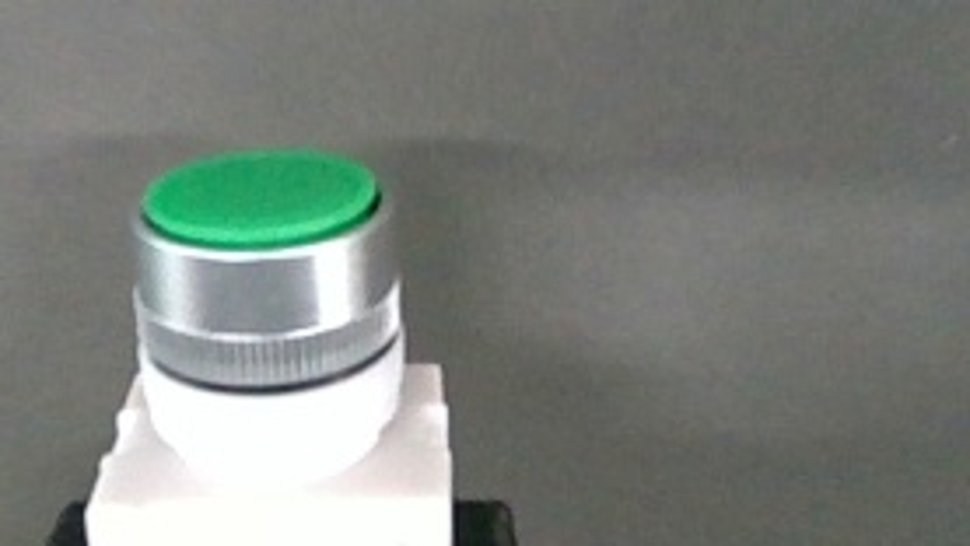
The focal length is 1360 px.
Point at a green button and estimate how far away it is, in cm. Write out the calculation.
Pixel: (236, 201)
Edge pixels: (145, 201), (376, 201)
Size in the image = 376 - 145 = 231 px
True size ~ 2.6 cm
Depth = focal length * true size / size in the image = 1360 * 2.6 / 231 = 15.3 cm
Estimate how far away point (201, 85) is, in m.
0.182
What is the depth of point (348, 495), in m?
0.144
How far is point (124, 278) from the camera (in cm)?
19.1
